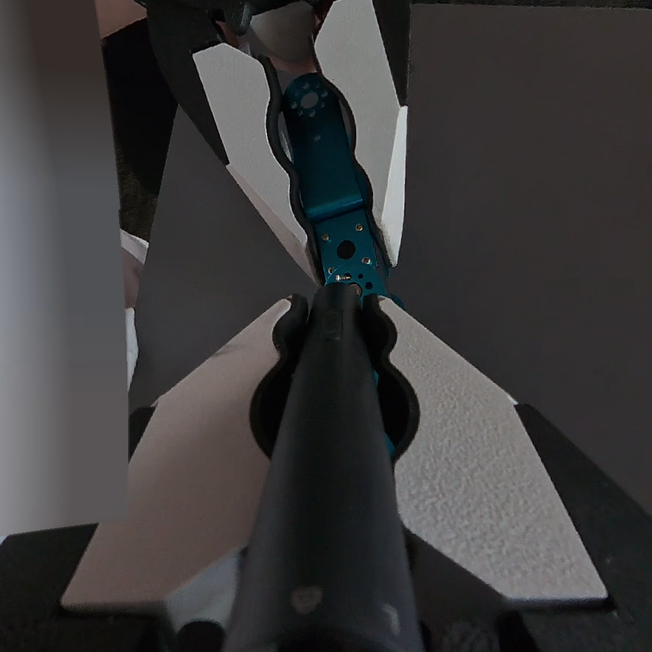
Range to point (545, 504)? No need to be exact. ~3in
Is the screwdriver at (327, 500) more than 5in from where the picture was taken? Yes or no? No
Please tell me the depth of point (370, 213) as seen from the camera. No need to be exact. ~9in
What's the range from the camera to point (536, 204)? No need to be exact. ~11in
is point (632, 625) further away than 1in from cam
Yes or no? Yes
